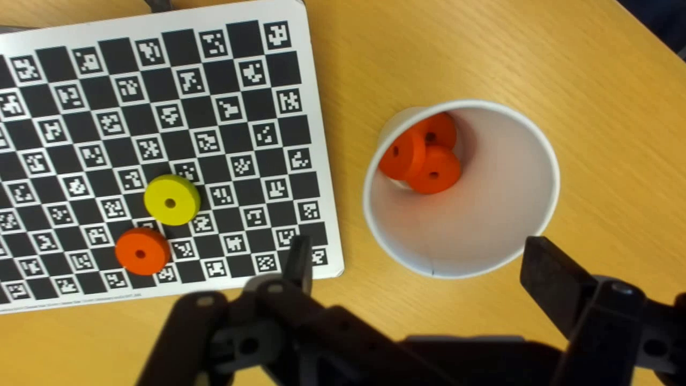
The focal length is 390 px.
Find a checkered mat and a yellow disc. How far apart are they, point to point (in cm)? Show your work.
Checkered mat: at (262, 145), depth ≈ 26.7 cm
Yellow disc: at (182, 195), depth ≈ 27.0 cm
Offset in the image plane ≈ 6.6 cm
Depth offset = 27.0 − 26.7 = 0.3 cm
Total distance = √(offset in the image plane² + depth offset²) = √(6.6² + 0.3²) = 6.6 cm
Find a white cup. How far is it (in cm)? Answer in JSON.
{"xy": [496, 203], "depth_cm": 22.0}
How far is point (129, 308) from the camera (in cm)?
32.8
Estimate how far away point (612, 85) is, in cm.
27.0
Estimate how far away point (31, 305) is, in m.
0.317
